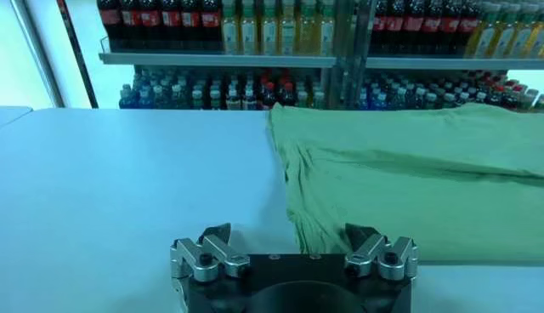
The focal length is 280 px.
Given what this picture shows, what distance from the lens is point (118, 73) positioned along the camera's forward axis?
1867mm

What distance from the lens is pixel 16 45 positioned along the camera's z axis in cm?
180.8

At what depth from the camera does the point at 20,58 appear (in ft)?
5.99

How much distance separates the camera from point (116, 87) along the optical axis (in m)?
1.88

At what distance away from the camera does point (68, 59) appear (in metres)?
1.83

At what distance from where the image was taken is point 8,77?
1851 mm

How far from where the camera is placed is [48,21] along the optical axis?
1775mm

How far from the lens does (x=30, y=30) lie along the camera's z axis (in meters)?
1.79

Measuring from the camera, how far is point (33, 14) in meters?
1.78
